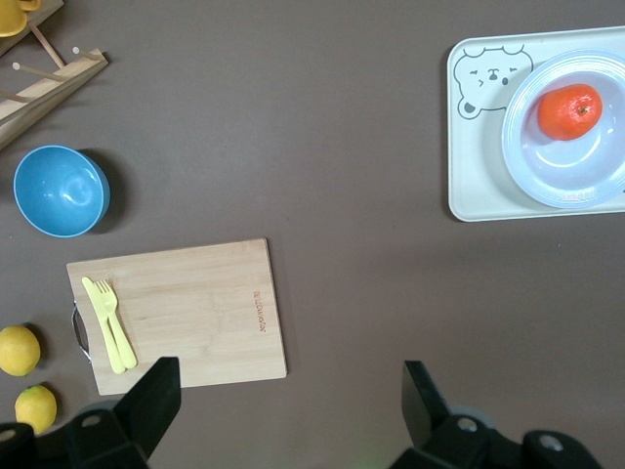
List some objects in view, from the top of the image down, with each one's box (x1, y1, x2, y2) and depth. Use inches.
1. wooden mug rack: [0, 0, 108, 149], 21.6 in
2. white tray: [447, 26, 625, 222], 21.8 in
3. white plastic bowl: [502, 50, 625, 209], 22.6 in
4. blue bowl: [14, 146, 110, 237], 23.2 in
5. wooden cutting board: [66, 239, 286, 396], 24.3 in
6. yellow knife: [82, 277, 126, 374], 24.8 in
7. yellow fork: [95, 280, 138, 369], 24.1 in
8. yellow lemon: [0, 325, 41, 376], 24.0 in
9. yellow lemon: [15, 385, 57, 435], 24.7 in

